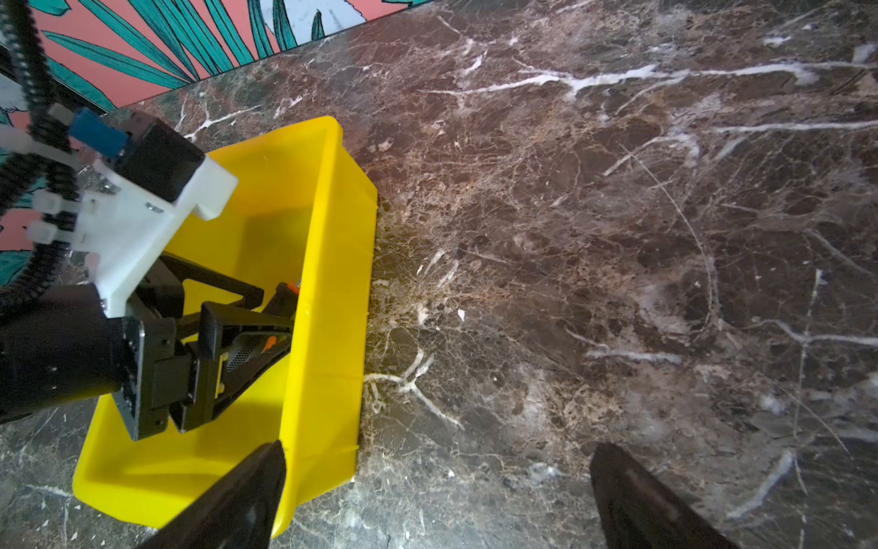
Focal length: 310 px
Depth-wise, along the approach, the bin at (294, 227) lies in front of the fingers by 0.224 meters.
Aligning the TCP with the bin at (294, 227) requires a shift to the left.
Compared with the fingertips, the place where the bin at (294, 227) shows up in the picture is higher.
